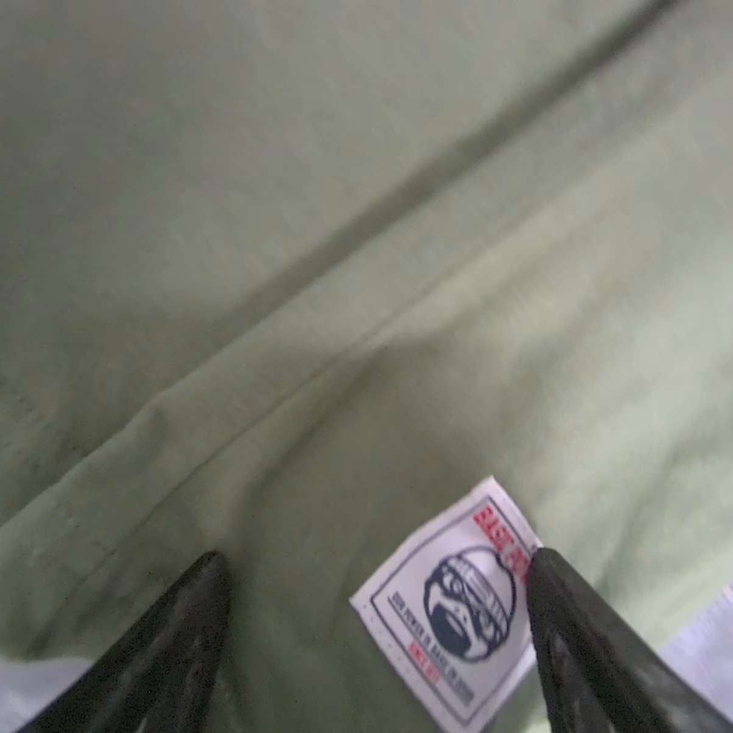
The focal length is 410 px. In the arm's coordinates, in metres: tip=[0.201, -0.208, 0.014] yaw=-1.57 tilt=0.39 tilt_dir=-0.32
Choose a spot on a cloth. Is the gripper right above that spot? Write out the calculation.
Cloth: at (231, 270)
Spot straight below the gripper: (376, 590)
Error right in the picture ~ -0.031 m
Error up in the picture ~ 0.068 m
Picture right, in the arm's axes = (cos(yaw), sin(yaw)) = (cos(-1.57), sin(-1.57)) = (0.001, -1.000)
Picture up, in the arm's axes = (-sin(yaw), cos(yaw)) = (1.000, 0.001)
Move = error right * picture right + error up * picture up = -0.031 * (0.001, -1.000) + 0.068 * (1.000, 0.001) = (0.068, 0.031) m
Target = tip + move = (0.201, -0.208) + (0.068, 0.031) = (0.269, -0.177) m
Distance to move = sqrt(0.068**2 + 0.031**2) = 0.075 m
Lined up (within 0.02 m)? 0.075 >= 0.02, so no
